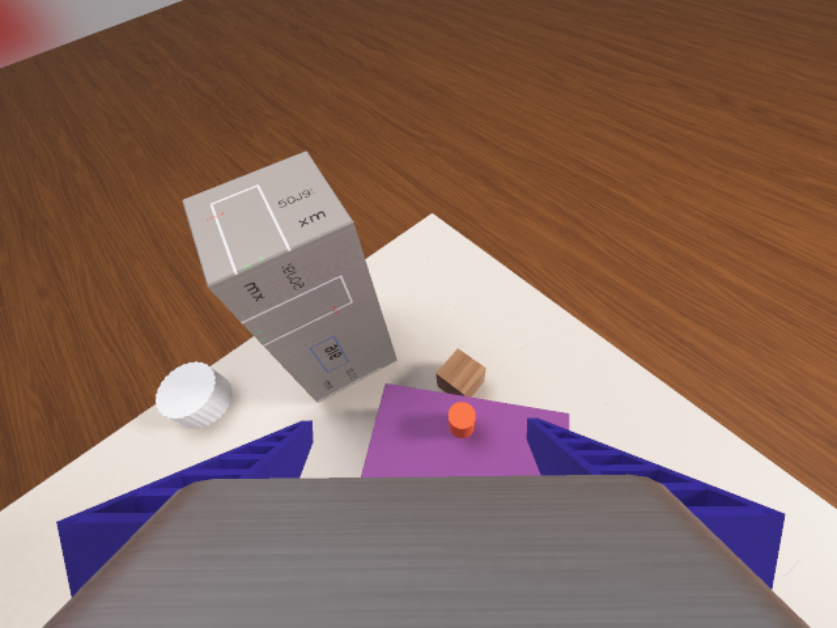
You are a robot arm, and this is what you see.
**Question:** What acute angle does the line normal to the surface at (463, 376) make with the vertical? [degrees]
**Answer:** 0°

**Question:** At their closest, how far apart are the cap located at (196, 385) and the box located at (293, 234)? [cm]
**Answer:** 5.8 centimetres

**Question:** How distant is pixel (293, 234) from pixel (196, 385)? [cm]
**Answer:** 18.1 centimetres

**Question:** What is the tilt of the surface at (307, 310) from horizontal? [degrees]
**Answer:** 90°

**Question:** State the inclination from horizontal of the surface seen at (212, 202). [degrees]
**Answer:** 0°

